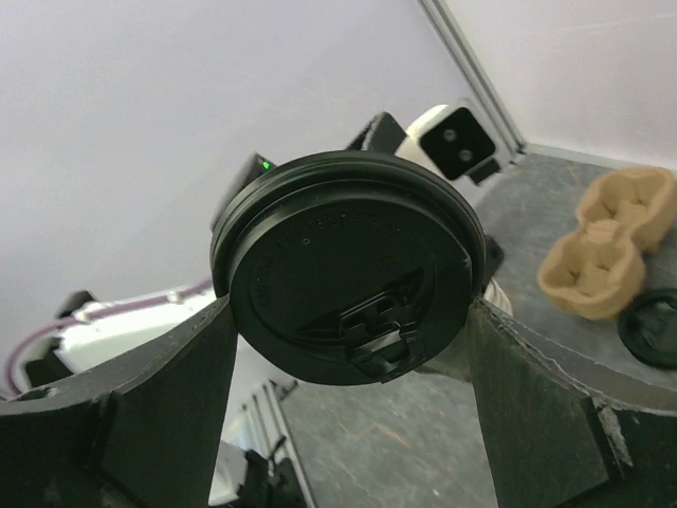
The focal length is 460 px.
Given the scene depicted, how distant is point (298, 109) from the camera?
2.628ft

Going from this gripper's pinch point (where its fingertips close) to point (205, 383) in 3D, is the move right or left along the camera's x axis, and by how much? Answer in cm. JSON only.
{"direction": "left", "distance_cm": 3.7}

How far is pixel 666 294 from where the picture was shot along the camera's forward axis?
49.6cm

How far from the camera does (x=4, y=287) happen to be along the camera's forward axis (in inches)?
29.11

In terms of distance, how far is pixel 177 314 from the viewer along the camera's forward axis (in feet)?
1.31

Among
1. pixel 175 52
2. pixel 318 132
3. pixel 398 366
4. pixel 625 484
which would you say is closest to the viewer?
pixel 625 484

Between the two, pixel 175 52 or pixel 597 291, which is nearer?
pixel 597 291

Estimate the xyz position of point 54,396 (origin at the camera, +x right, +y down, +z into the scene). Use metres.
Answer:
(-0.045, 0.023, 0.074)

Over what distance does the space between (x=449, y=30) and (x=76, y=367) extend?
784 mm

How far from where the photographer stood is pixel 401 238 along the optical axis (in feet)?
0.45

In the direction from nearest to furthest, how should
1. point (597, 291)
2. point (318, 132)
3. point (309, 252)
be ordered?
point (309, 252), point (597, 291), point (318, 132)

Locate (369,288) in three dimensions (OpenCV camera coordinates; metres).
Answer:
(0.010, 0.011, 0.146)

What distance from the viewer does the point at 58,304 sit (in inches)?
30.55

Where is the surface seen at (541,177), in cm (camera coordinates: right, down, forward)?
(37.4, -14.1, 82.8)

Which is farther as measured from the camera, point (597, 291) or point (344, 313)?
point (597, 291)

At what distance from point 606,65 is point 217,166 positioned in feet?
2.02

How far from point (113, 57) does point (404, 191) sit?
0.70 meters

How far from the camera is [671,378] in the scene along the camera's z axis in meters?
0.47

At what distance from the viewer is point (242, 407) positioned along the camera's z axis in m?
0.97

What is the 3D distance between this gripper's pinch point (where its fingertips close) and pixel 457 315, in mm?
36

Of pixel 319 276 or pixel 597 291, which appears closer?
pixel 319 276

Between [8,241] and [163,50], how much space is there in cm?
37.9

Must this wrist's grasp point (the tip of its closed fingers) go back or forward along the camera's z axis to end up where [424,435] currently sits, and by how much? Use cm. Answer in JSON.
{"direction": "forward", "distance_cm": 48.4}

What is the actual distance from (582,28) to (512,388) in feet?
2.21

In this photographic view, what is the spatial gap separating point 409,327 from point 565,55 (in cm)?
68.5

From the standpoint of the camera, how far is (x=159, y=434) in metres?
0.09

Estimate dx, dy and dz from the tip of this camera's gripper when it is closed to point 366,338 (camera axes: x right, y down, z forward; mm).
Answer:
(5, 12, 7)
